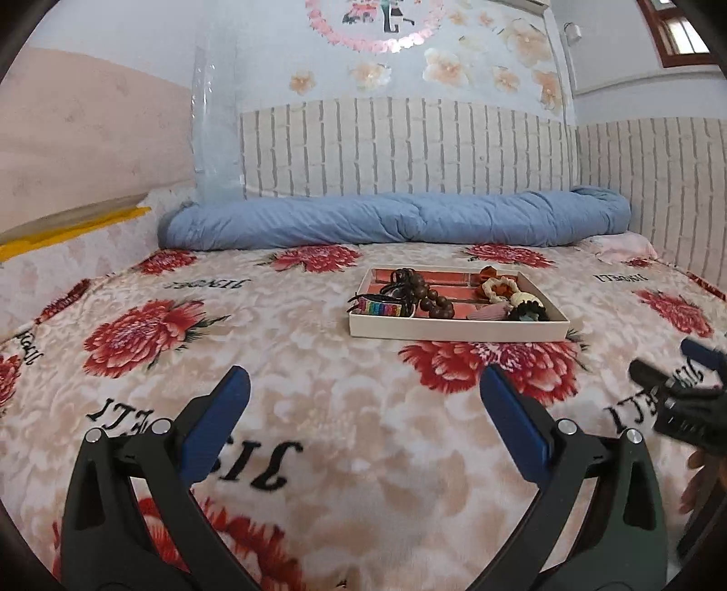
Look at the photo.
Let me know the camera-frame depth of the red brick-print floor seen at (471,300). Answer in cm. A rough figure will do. 49 centimetres
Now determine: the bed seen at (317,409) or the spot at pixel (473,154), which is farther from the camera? The spot at pixel (473,154)
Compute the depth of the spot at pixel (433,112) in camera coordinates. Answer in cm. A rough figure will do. 112 centimetres
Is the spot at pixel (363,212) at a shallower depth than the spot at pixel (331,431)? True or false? False
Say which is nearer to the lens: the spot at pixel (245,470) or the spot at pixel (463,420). The spot at pixel (245,470)
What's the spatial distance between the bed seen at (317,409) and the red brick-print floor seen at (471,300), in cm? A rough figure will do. 35 centimetres
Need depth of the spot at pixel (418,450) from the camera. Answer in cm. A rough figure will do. 21 centimetres
